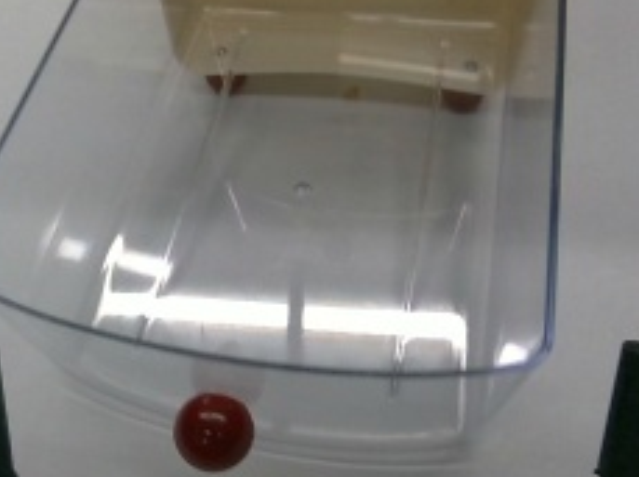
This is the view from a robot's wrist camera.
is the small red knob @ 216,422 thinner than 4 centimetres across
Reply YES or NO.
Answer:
YES.
